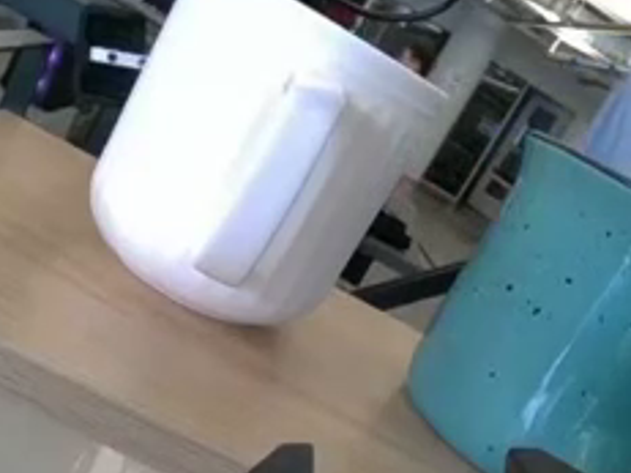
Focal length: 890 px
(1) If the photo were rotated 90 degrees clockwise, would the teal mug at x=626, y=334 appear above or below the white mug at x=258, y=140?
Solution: below
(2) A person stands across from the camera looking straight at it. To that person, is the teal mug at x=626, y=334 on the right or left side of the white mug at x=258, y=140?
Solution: left
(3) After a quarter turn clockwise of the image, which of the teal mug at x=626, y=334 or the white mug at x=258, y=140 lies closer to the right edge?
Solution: the white mug
